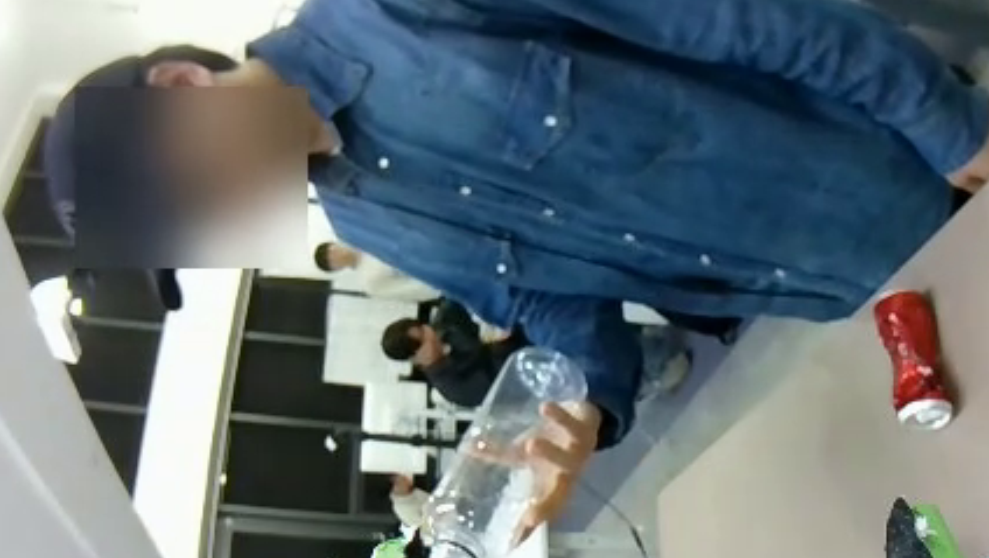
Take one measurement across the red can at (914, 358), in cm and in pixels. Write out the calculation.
Real span ~ 13.3 cm
Edge pixels: (899, 290), (929, 427)
Apparent span = sqrt((929 - 899)**2 + (427 - 290)**2) = 140 px
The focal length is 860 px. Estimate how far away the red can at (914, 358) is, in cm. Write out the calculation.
Distance from the camera = focal length * real span / apparent span = 860 * 13.3 / 140 = 81.7 cm
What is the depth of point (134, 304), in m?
5.00
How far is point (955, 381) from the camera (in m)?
0.76
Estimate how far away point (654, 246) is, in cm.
89.7
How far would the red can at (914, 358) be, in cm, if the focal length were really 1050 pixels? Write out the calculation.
Distance from the camera = focal length * real span / apparent span = 1050 * 13.3 / 140 = 99.8 cm
